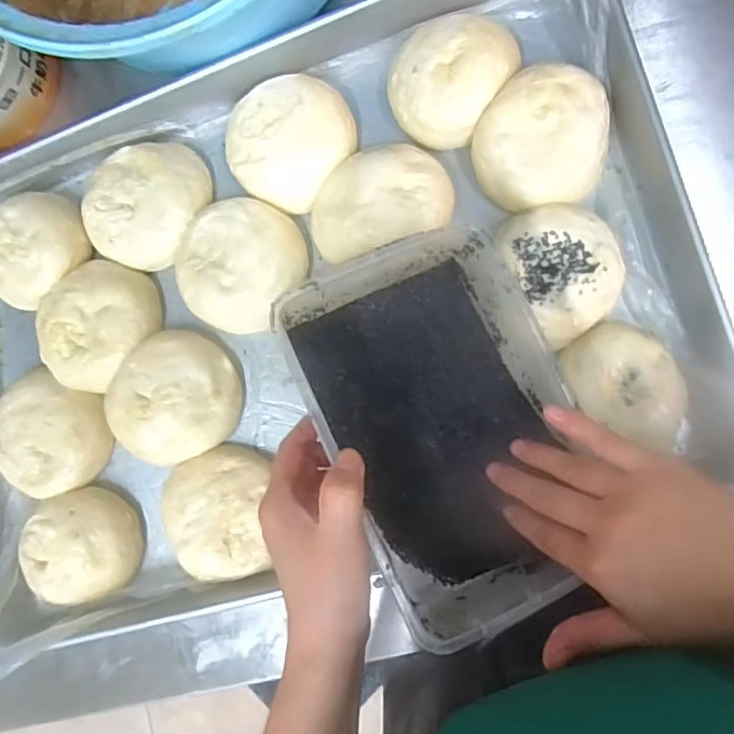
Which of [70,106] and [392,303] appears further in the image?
[70,106]

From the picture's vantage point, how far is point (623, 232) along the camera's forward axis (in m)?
0.441

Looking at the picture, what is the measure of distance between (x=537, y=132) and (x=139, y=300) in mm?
333

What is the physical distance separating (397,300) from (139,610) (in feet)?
1.006

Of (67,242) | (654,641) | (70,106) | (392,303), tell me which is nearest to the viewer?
(654,641)

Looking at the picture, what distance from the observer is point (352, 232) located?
0.447 m

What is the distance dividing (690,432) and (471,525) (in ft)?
0.579

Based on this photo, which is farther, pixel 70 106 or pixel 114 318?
pixel 70 106

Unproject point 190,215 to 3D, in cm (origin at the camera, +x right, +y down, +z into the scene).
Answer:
(-14.4, -12.3, 49.4)

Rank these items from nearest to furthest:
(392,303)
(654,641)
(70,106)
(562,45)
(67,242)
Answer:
1. (654,641)
2. (392,303)
3. (562,45)
4. (67,242)
5. (70,106)

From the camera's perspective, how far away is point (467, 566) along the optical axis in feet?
1.245

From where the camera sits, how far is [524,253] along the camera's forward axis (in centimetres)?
42.2

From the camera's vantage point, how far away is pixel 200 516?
46.7 centimetres

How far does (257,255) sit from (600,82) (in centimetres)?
27.7

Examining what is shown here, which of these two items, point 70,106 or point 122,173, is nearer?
point 122,173

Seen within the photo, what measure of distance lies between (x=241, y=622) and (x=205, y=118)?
0.418 meters

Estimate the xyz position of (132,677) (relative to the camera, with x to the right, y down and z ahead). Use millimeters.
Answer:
(-199, 263, 514)

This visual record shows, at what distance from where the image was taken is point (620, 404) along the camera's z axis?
0.399 metres

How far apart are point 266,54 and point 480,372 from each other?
309 millimetres

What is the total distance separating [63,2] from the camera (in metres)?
0.524

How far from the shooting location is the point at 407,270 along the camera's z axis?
381 mm

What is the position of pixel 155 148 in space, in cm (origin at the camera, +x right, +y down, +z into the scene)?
(-17.4, -18.0, 49.9)

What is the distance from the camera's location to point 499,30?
0.439 m
